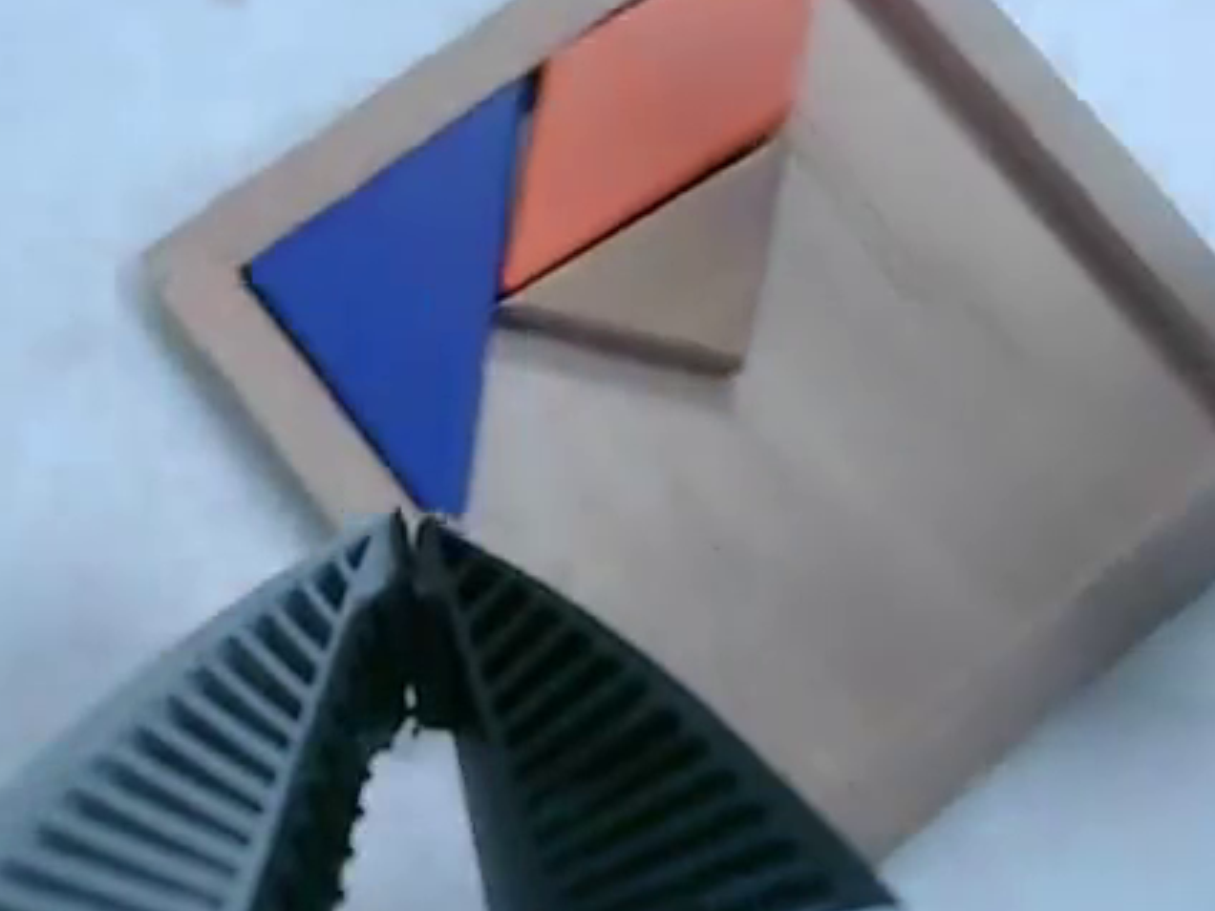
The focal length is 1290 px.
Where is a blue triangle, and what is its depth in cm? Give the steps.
Location: (399, 287)
Edges: (256, 255), (496, 295)
Size in the image = √((496 − 256)² + (295 − 255)²) = 243 px
Physical size ≈ 3.3 cm
Depth = focal length × physical size ÷ size in the image = 1290 × 3.3 ÷ 243 = 17.5 cm
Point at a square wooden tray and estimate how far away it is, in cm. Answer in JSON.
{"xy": [909, 413], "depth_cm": 17.8}
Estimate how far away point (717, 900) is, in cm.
8.2
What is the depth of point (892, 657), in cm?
17.2
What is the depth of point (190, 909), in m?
0.081
